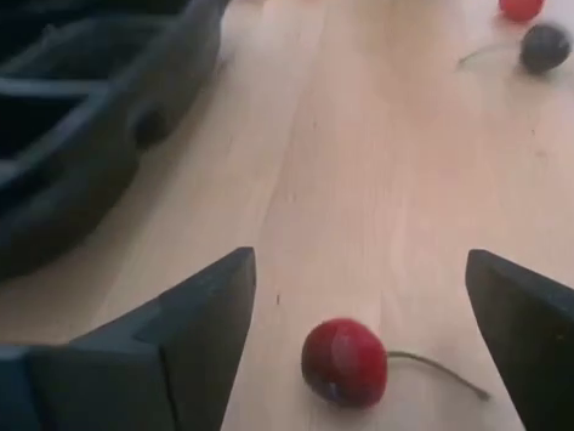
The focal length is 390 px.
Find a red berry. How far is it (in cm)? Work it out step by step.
Position in the image: (344, 353)
Edges: (344, 318), (344, 406)
Size in pixels = 406 - 318 = 88 px
Physical size ~ 2.2 cm
Distance from the camera = focal length * physical size / size in pixels = 390 * 2.2 / 88 = 9.8 cm
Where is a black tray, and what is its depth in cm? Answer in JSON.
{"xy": [72, 72], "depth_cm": 22.4}
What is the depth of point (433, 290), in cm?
13.4
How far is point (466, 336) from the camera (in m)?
0.123
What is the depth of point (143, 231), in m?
0.156
